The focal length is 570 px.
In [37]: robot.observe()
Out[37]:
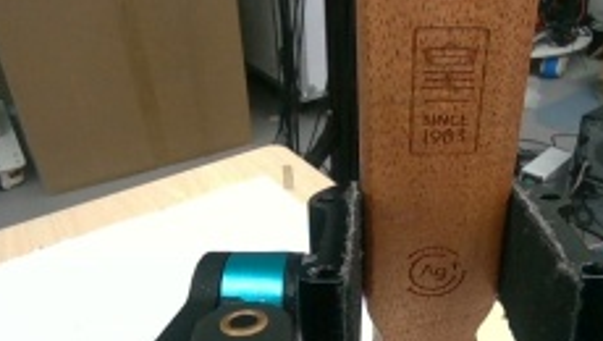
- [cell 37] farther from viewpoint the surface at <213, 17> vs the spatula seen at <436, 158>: The surface at <213, 17>.
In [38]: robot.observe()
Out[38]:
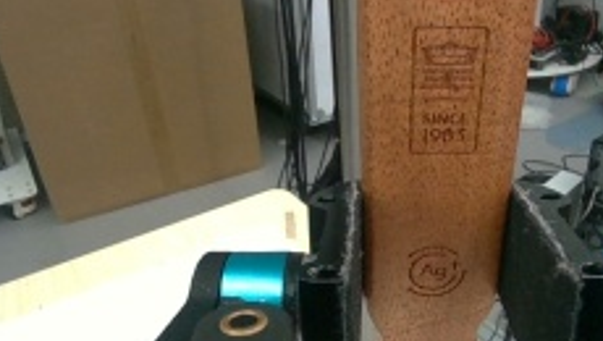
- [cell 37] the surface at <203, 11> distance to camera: 1.98 m.
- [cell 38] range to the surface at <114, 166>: 2.04 m.
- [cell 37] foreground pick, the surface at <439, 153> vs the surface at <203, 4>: The surface at <439, 153>.
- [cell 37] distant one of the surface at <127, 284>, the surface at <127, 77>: The surface at <127, 77>.
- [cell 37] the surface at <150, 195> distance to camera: 0.72 m.
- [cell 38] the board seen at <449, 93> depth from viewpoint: 0.09 m.
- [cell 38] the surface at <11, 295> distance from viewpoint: 0.66 m.
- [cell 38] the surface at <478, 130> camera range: 0.09 m.
